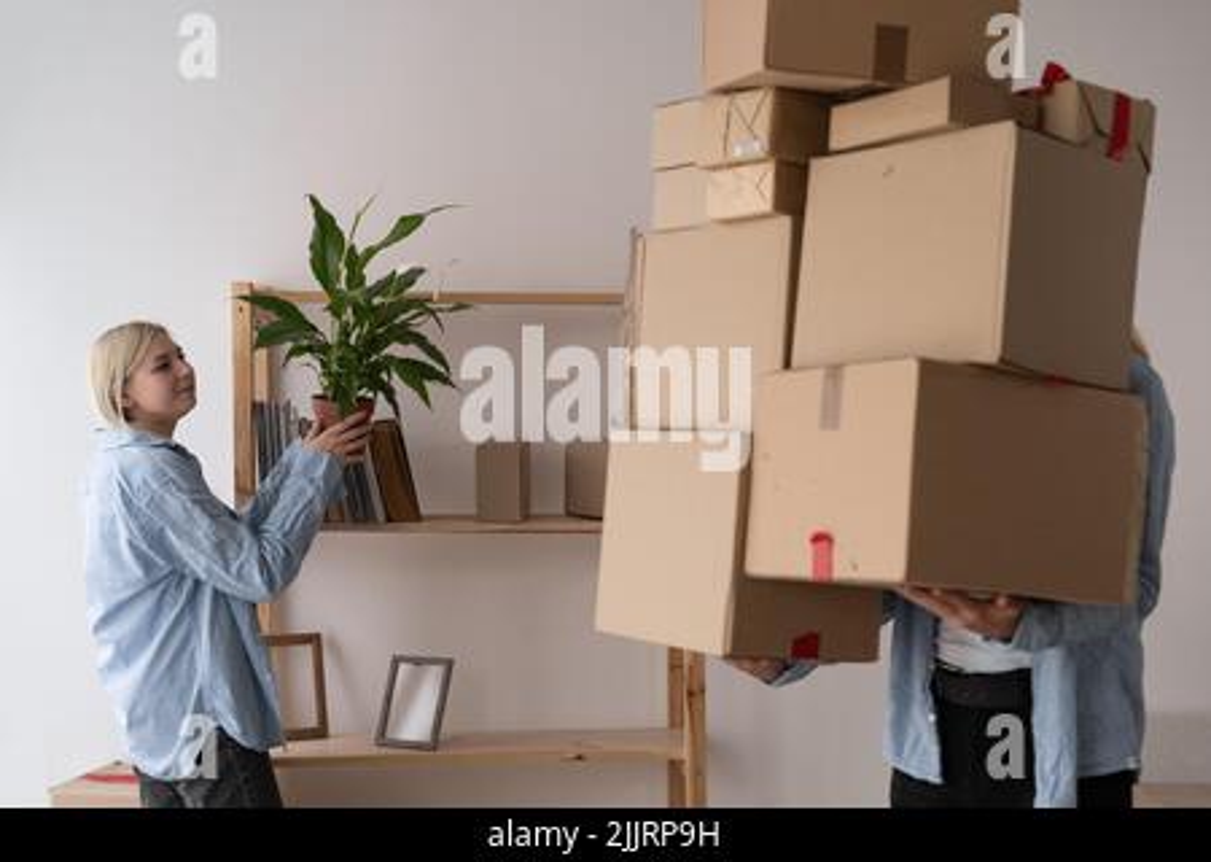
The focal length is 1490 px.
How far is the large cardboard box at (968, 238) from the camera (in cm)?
154.1
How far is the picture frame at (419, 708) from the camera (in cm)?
321.1
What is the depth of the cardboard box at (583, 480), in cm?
320.3
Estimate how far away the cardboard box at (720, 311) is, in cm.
171.3
